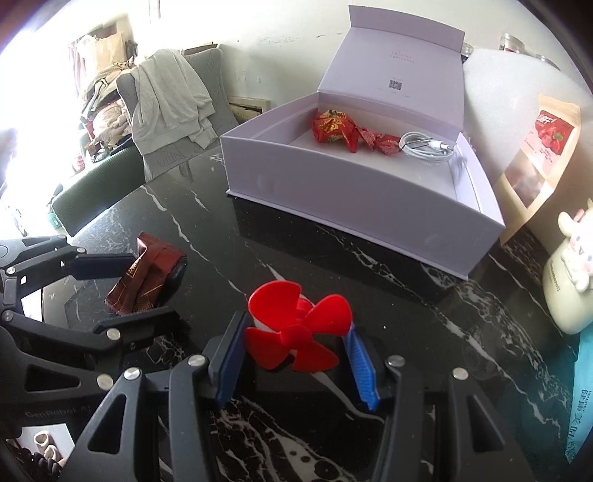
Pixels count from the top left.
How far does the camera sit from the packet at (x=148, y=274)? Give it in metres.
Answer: Approximately 0.128 m.
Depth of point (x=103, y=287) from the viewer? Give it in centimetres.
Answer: Approximately 13.8 cm.
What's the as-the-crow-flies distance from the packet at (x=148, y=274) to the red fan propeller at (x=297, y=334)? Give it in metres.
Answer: Approximately 0.104 m.
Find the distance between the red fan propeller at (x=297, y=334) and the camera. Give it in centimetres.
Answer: Approximately 9.7 cm.
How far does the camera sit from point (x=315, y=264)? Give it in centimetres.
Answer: Approximately 15.4 cm.
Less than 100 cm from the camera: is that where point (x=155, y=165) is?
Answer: Yes.
